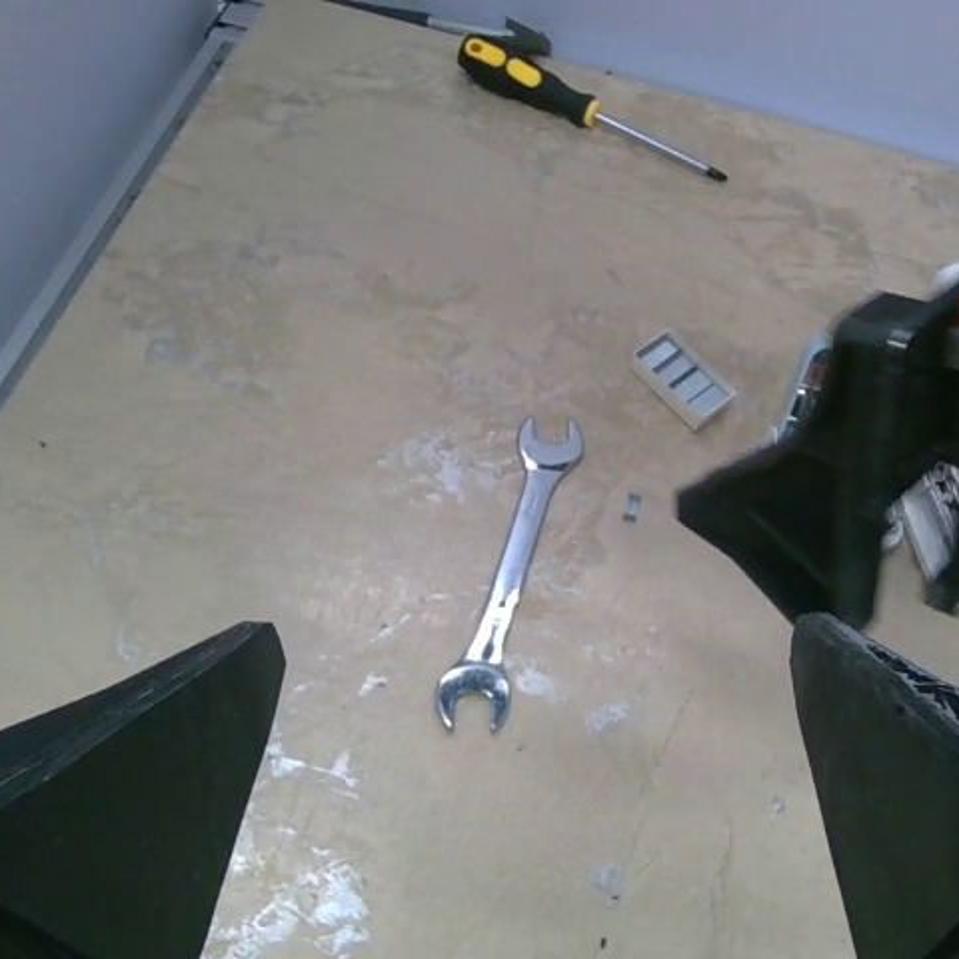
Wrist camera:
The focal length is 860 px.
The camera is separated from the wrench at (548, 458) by 449 millimeters.
